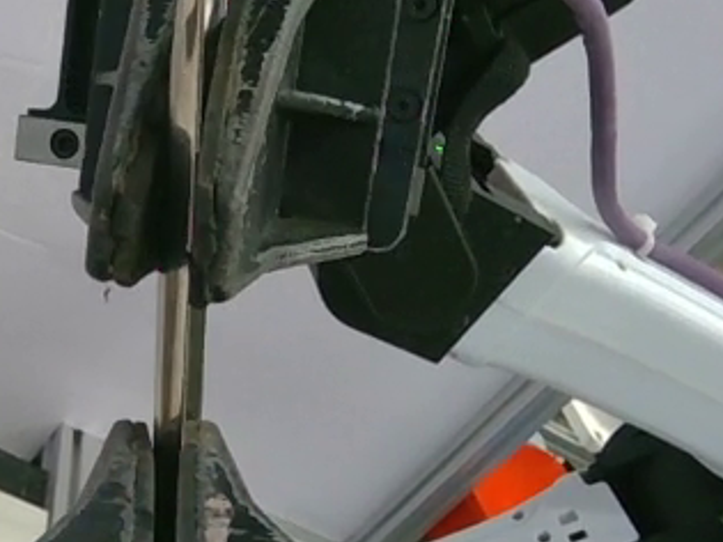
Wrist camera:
Question: From the camera's point of view, is pixel (721,368) more than 0.2 m away?
Answer: yes

Question: From this vantage point, how far off is pixel (49,306)?
Answer: about 0.693 m

Question: Say which is nearer to the lens: pixel (455,51) or pixel (549,246).
Answer: pixel (455,51)

Question: Say the depth of pixel (386,279).
Answer: about 0.296 m

Question: Is it the case that pixel (210,396) is closer to the camera than pixel (611,481)?
Answer: no

Question: If you measured straight from pixel (721,368) to pixel (549,246) with a ruler, what would you get?
Answer: about 0.102 m

